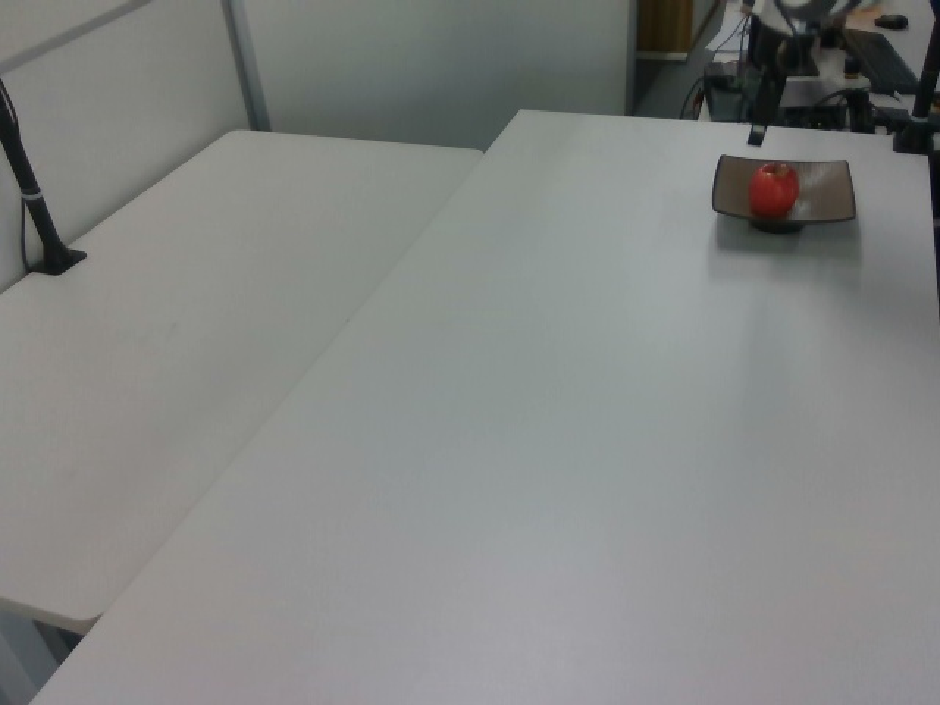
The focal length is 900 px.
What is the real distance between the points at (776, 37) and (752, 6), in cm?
6.4
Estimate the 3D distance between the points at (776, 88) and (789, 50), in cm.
5.4
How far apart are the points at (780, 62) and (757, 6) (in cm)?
8.5
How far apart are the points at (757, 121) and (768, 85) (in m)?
0.051
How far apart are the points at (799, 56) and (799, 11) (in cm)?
16.7
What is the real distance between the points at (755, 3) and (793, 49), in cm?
8.6
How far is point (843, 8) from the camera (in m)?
1.109
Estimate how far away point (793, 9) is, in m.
1.102
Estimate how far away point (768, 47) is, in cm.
125.6
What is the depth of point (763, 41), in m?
1.263
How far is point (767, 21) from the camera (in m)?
1.237
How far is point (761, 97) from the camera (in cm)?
126.5
